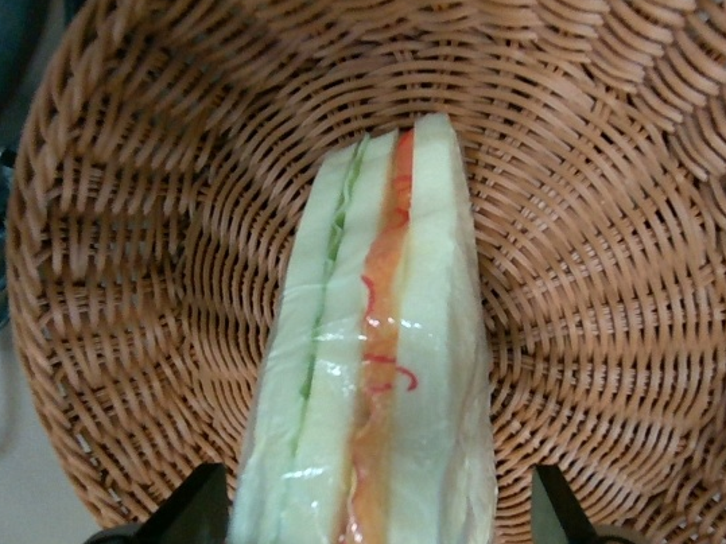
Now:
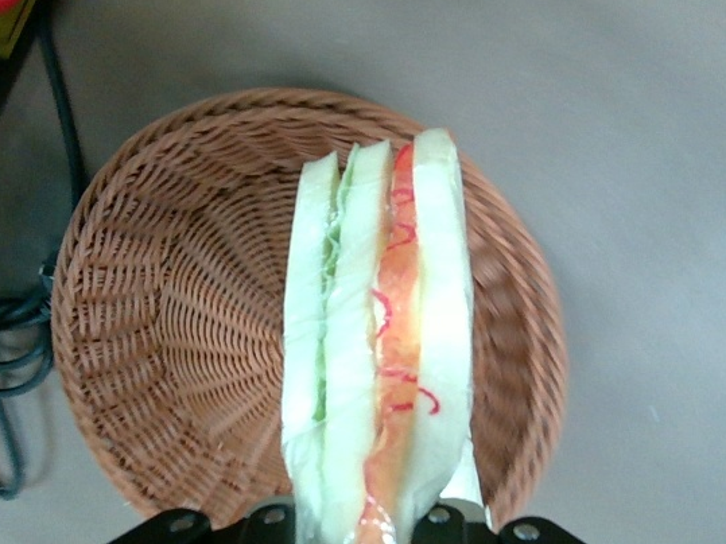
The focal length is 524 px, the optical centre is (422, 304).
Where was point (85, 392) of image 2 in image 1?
[54, 363]
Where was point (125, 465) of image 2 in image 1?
[107, 480]
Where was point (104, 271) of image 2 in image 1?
[100, 172]
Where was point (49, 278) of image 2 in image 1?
[8, 168]
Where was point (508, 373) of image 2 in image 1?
out of view
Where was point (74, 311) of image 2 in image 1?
[45, 233]
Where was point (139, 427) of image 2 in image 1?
[134, 423]
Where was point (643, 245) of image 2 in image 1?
out of view
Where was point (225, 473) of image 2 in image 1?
hidden
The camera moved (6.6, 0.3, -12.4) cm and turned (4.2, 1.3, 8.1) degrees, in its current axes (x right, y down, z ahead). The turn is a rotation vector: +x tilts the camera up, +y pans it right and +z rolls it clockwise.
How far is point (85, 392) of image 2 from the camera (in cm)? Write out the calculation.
In image 1: (54, 363)
Lens distortion: small
Corrected for the turn = (54, 363) rotated by (-4.2, -1.3, -8.1) degrees = (46, 458)
Disparity in y = 458 - 392 = 66 px
Pixels from centre = 458 - 304 = 154 px
Depth = (focal length × move down - pixels from centre × move ahead) / disparity = (524 × 0.3 - 154 × (-12.4)) / 66 = (157.2 - (-1909.6)) / 66 = 2066.8 / 66 = 31.3 cm
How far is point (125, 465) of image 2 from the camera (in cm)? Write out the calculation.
In image 1: (107, 480)
Lens distortion: small
Corrected for the turn = (107, 480) rotated by (-4.2, -1.3, -8.1) degrees = (113, 573)
Disparity in y = 573 - 465 = 108 px
Pixels from centre = 573 - 304 = 269 px
Depth = (focal length × move down - pixels from centre × move ahead) / disparity = (524 × 0.3 - 269 × (-12.4)) / 108 = (157.2 - (-3335.6)) / 108 = 3492.8 / 108 = 32.3 cm
